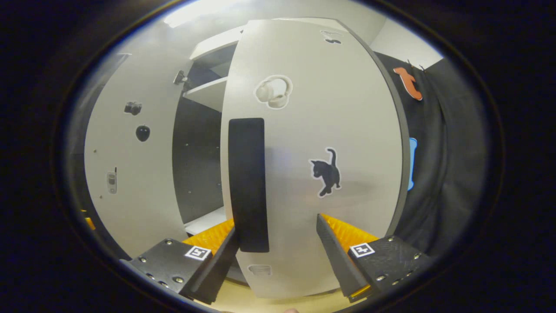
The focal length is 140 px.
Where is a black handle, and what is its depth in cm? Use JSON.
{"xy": [246, 128], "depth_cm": 11.2}
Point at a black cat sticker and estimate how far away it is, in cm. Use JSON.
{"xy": [325, 171], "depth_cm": 14.9}
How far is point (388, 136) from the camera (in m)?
0.14
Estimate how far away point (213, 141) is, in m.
0.47
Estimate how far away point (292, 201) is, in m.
0.15
